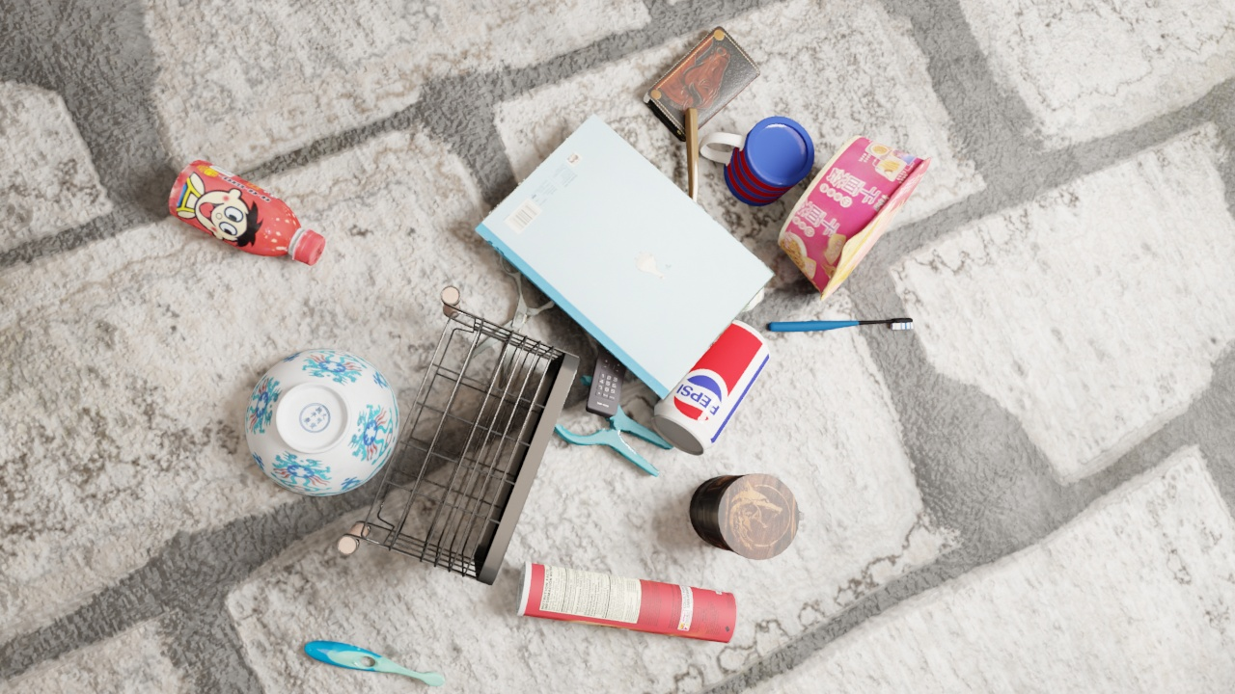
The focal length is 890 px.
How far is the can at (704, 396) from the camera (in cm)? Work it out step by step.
Edges: (762, 337), (667, 441)
Actual span parallel to the image plane ≈ 14.3 cm
Apparent span = √((762 − 667)² + (441 − 337)²) = 141 px
Depth = focal length × actual span ÷ apparent span = 890 × 14.3 ÷ 141 = 90.3 cm
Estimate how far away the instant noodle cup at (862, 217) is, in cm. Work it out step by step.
Edges: (928, 158), (819, 291)
Actual span parallel to the image plane ≈ 17.8 cm
Apparent span = √((928 − 819)² + (291 − 158)²) = 172 px
Depth = focal length × actual span ÷ apparent span = 890 × 17.8 ÷ 172 = 92.1 cm
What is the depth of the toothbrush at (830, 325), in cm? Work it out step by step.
Edges: (765, 326), (912, 323)
Actual span parallel to the image plane ≈ 16.1 cm
Apparent span = √((912 − 765)² + (326 − 323)²) = 147 px
Depth = focal length × actual span ÷ apparent span = 890 × 16.1 ÷ 147 = 97.5 cm
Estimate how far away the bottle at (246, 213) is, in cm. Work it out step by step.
Edges: (175, 181), (321, 254)
Actual span parallel to the image plane ≈ 15.6 cm
Apparent span = √((321 − 175)² + (254 − 181)²) = 163 px
Depth = focal length × actual span ÷ apparent span = 890 × 15.6 ÷ 163 = 85.2 cm
